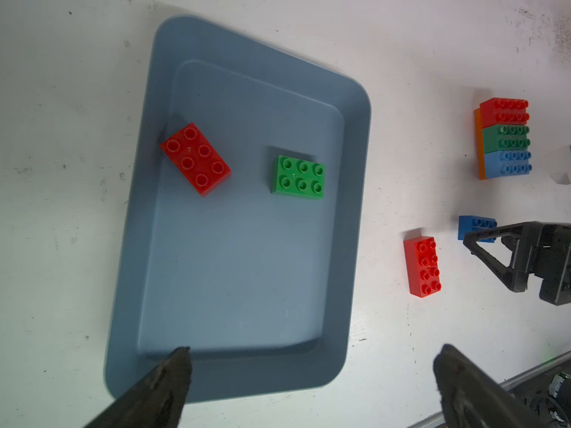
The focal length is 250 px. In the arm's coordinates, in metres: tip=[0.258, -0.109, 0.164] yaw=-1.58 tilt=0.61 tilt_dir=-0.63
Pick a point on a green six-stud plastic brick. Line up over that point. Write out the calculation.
Green six-stud plastic brick: pixel (298, 177)
Where the gripper would land: (255, 276)
Offset right in the image ≈ 0.038 m
Offset up in the image ≈ 0.089 m
Image right, in the arm's axes = (cos(yaw), sin(yaw)) = (cos(-1.58), sin(-1.58)) = (-0.009, -1.000)
Image up, in the arm's axes = (-sin(yaw), cos(yaw)) = (1.000, -0.009)
Move = offset right × image right + offset up × image up = 0.038 × (-0.009, -1.000) + 0.089 × (1.000, -0.009) = (0.089, -0.039) m
Goal = tip + move = (0.258, -0.109) + (0.089, -0.039) = (0.347, -0.148) m
Length of the move = √(0.089² + (-0.039)²) = 0.097 m
Already lined up (within 0.02 m)? 0.097 ≥ 0.02, so no
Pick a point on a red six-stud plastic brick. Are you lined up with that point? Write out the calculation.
Red six-stud plastic brick: pixel (195, 158)
Where the gripper would land: (255, 276)
Offset right in the image ≈ -0.051 m
Offset up in the image ≈ 0.099 m
Image right, in the arm's axes = (cos(yaw), sin(yaw)) = (cos(-1.58), sin(-1.58)) = (-0.009, -1.000)
Image up, in the arm's axes = (-sin(yaw), cos(yaw)) = (1.000, -0.009)
Move = offset right × image right + offset up × image up = -0.051 × (-0.009, -1.000) + 0.099 × (1.000, -0.009) = (0.099, 0.050) m
Goal = tip + move = (0.258, -0.109) + (0.099, 0.050) = (0.357, -0.059) m
Length of the move = √(0.099² + 0.050²) = 0.111 m
Lined up (within 0.02 m)? 0.111 ≥ 0.02, so no
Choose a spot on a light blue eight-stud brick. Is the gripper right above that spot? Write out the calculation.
Light blue eight-stud brick: pixel (507, 163)
Where the gripper would land: (255, 276)
Offset right in the image ≈ 0.320 m
Offset up in the image ≈ 0.120 m
Image right, in the arm's axes = (cos(yaw), sin(yaw)) = (cos(-1.58), sin(-1.58)) = (-0.009, -1.000)
Image up, in the arm's axes = (-sin(yaw), cos(yaw)) = (1.000, -0.009)
Move = offset right × image right + offset up × image up = 0.320 × (-0.009, -1.000) + 0.120 × (1.000, -0.009) = (0.117, -0.321) m
Goal = tip + move = (0.258, -0.109) + (0.117, -0.321) = (0.375, -0.430) m
Length of the move = √(0.117² + (-0.321)²) = 0.342 m
Lined up (within 0.02 m)? 0.342 ≥ 0.02, so no
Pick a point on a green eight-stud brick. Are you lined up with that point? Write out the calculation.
Green eight-stud brick: pixel (505, 137)
Where the gripper would land: (255, 276)
Offset right in the image ≈ 0.318 m
Offset up in the image ≈ 0.152 m
Image right, in the arm's axes = (cos(yaw), sin(yaw)) = (cos(-1.58), sin(-1.58)) = (-0.009, -1.000)
Image up, in the arm's axes = (-sin(yaw), cos(yaw)) = (1.000, -0.009)
Move = offset right × image right + offset up × image up = 0.318 × (-0.009, -1.000) + 0.152 × (1.000, -0.009) = (0.149, -0.319) m
Goal = tip + move = (0.258, -0.109) + (0.149, -0.319) = (0.407, -0.428) m
Length of the move = √(0.149² + (-0.319)²) = 0.352 m
Lined up (within 0.02 m)? 0.352 ≥ 0.02, so no
